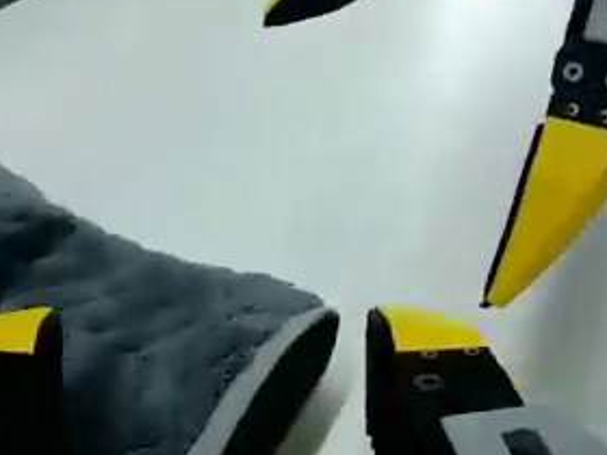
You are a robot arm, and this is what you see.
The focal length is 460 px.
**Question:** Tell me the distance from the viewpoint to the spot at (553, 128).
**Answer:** 0.10 m

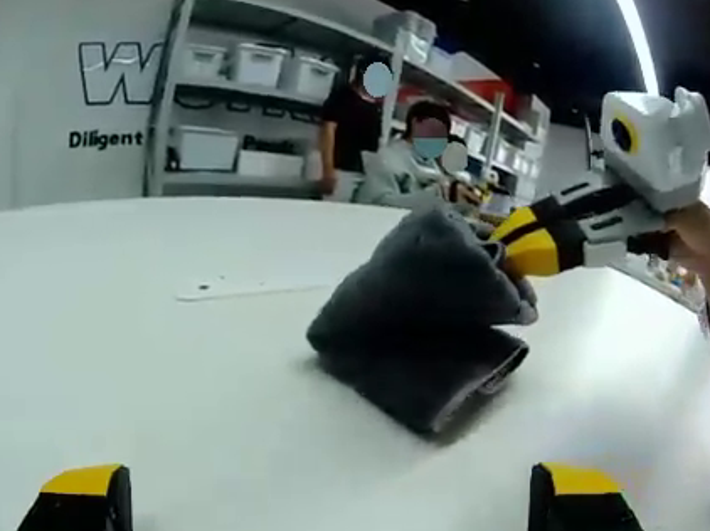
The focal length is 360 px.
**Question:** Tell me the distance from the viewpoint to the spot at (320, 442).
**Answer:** 0.17 m

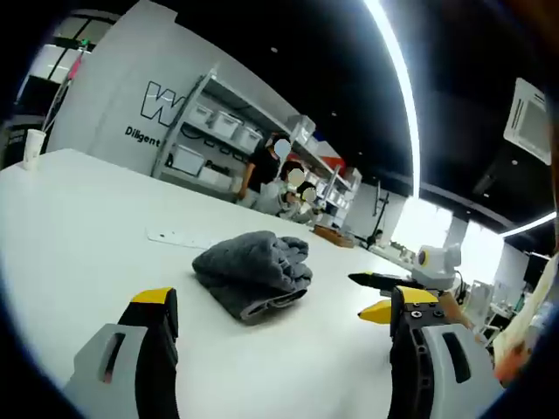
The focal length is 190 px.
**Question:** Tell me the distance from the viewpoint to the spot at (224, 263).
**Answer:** 0.21 m

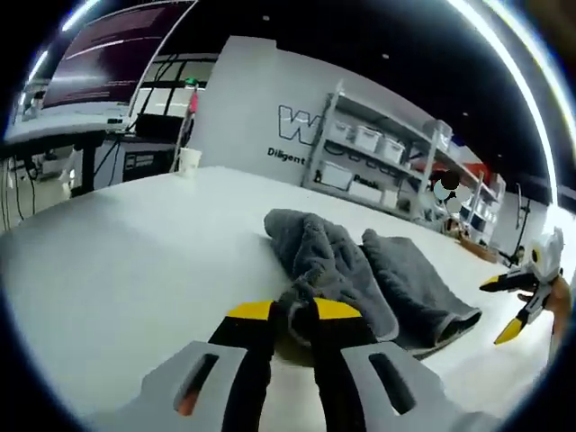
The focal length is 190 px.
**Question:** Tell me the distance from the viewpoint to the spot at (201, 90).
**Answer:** 2.05 m

